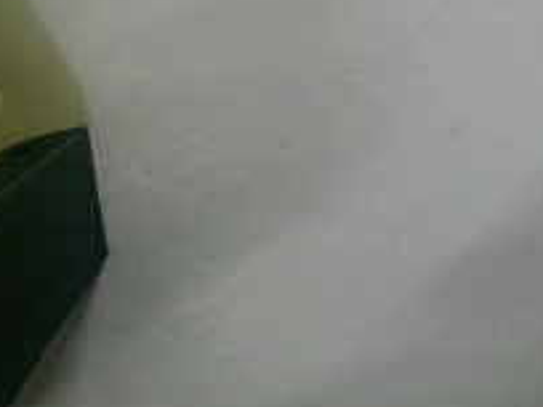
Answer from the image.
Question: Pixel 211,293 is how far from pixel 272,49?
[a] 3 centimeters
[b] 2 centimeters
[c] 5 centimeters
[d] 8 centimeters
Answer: c

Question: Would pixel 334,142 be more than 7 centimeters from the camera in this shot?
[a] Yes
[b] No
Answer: a

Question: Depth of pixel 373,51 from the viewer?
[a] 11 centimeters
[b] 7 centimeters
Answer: a

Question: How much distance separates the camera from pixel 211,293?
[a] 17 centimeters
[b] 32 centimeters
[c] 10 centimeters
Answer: c

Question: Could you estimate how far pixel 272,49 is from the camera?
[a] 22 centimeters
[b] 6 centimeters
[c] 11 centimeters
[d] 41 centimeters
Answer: c

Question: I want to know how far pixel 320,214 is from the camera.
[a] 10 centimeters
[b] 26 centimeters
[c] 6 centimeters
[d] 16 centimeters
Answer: a

